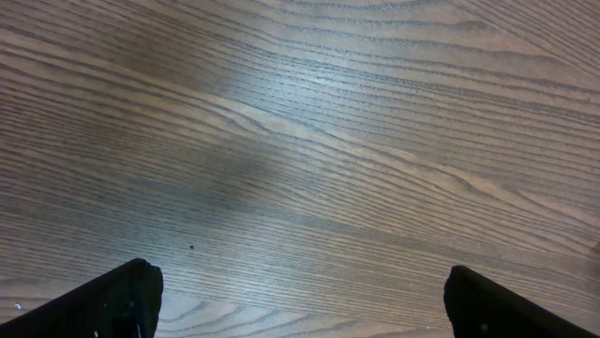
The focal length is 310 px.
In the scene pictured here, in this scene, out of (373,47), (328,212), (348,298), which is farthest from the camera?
(348,298)

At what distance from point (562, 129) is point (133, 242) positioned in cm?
39.2

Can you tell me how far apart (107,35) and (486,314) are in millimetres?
239

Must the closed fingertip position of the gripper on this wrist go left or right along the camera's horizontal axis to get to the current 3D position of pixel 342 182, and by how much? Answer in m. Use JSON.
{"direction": "right", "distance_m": 0.034}

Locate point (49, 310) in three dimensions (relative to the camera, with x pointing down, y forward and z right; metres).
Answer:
(0.029, 0.062, -0.052)

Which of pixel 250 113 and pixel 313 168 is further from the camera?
pixel 313 168

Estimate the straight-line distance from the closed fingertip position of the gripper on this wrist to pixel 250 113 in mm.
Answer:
152

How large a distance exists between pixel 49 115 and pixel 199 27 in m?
0.113

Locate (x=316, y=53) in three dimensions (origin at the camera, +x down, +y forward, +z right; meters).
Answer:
(-0.085, 0.222, 0.010)

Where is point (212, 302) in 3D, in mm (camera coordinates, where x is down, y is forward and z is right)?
(110, 252, -75)

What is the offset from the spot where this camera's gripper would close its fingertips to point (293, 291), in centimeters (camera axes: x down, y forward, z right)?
(7.3, 17.1, -0.6)

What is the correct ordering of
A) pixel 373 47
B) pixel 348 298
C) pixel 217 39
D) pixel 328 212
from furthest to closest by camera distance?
pixel 348 298 → pixel 328 212 → pixel 373 47 → pixel 217 39

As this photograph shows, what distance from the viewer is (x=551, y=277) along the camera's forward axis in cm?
33.4

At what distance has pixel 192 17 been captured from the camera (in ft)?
0.653

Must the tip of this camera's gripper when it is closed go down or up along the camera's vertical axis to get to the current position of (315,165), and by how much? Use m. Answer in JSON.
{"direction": "up", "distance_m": 0.037}

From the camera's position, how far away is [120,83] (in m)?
0.199

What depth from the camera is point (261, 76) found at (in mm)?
217

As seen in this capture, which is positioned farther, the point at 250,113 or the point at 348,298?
the point at 348,298

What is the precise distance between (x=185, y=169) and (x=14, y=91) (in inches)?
4.37

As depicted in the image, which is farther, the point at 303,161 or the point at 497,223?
the point at 497,223

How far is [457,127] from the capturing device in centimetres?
26.2

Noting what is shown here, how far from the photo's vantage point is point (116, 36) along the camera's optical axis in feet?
0.631

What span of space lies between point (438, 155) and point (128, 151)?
0.245 metres

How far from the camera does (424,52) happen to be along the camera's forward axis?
23.9 cm

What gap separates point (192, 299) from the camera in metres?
0.248

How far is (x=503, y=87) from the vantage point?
0.863 feet

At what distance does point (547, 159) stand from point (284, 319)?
294 mm
